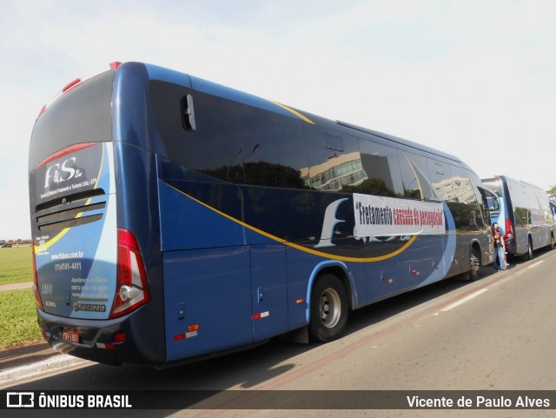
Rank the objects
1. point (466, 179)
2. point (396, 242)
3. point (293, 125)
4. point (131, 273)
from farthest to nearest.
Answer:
point (466, 179) → point (396, 242) → point (293, 125) → point (131, 273)

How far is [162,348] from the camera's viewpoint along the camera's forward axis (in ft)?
13.5

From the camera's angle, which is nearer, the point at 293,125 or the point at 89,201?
the point at 89,201

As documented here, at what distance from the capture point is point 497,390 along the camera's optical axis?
431cm

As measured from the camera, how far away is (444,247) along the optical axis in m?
10.6

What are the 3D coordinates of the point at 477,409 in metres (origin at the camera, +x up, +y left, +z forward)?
(-1.85, -1.84, 3.92)

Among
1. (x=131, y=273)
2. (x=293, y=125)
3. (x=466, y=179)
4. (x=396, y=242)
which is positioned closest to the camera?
(x=131, y=273)

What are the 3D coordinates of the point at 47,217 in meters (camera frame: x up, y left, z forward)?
(-0.10, 2.71, 5.00)

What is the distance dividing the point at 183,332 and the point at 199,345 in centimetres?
25

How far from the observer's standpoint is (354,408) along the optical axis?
403 cm

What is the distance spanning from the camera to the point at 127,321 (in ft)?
13.1

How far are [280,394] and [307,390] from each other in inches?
11.6

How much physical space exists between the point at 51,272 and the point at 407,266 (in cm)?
653

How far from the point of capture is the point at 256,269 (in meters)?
5.20

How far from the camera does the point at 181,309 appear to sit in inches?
169

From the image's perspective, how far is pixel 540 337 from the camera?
20.2 ft

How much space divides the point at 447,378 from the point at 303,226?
2.61 meters

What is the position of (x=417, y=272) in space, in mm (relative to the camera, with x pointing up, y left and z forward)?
(-1366, -3004, 9172)

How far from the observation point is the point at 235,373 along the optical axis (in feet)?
17.6

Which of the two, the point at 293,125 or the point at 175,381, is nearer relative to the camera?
the point at 175,381

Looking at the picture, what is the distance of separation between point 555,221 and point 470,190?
18694mm

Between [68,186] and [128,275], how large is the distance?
1.35 metres
